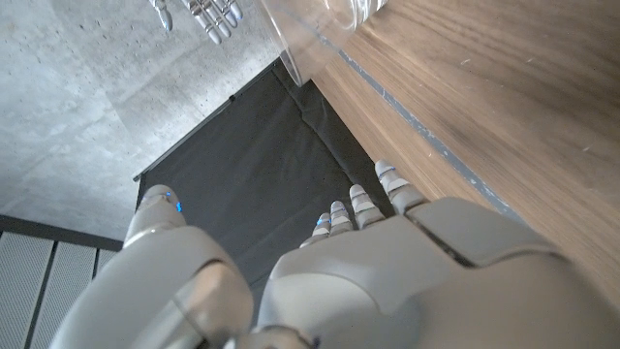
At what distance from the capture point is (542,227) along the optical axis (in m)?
0.172

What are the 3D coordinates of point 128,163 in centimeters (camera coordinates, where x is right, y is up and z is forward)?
(-91.0, 8.0, 111.0)

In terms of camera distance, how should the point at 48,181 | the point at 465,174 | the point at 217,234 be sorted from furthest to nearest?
the point at 48,181, the point at 217,234, the point at 465,174

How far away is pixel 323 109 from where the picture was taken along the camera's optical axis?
713 millimetres

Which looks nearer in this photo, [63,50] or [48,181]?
[63,50]

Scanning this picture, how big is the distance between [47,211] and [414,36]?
173.3 centimetres

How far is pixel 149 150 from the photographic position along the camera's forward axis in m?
1.105

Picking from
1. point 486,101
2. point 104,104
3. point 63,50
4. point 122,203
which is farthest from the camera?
point 122,203

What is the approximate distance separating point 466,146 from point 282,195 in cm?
47.3

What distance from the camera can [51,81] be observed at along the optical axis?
0.790 meters

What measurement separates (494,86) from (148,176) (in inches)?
48.00

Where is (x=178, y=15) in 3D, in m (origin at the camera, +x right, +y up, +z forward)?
(-0.469, 0.561, 0.801)

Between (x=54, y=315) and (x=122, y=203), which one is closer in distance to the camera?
(x=54, y=315)

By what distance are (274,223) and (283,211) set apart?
37 mm

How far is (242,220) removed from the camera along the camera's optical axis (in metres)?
0.639

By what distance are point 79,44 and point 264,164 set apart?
29.87 inches

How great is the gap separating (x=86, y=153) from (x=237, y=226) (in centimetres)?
92.8

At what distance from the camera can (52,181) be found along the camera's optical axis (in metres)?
1.031

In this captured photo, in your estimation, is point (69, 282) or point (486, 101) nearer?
point (486, 101)

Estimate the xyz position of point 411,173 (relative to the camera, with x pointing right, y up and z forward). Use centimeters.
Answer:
(17.8, 1.1, 36.1)

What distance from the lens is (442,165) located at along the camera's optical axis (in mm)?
259

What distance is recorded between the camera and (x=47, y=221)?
3.808ft

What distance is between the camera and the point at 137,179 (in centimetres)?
116.4
